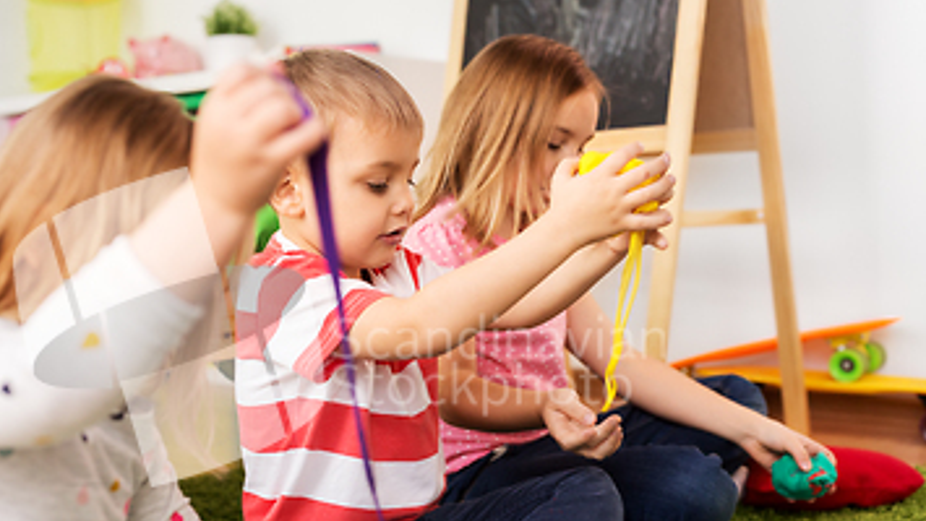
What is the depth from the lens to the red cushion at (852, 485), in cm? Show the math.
Opposite edges: (745, 488), (923, 476)
True span across the line of sight ≈ 23.4 cm
Apparent span = √((923 − 745)² + (488 − 476)²) = 178 px
Focal length ≈ 1070 px
Depth = focal length × true span ÷ apparent span = 1070 × 23.4 ÷ 178 = 140.7 cm
